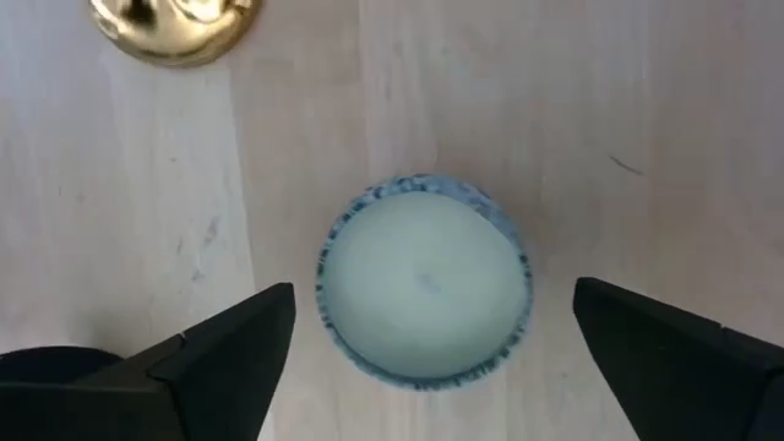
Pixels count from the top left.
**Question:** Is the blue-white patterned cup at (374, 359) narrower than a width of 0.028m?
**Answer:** No

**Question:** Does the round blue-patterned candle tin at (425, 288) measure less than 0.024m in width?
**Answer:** No

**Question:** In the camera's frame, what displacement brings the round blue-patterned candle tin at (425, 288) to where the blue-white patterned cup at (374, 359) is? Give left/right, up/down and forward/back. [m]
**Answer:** Left by 0.015m, down by 0.021m, forward by 0.004m

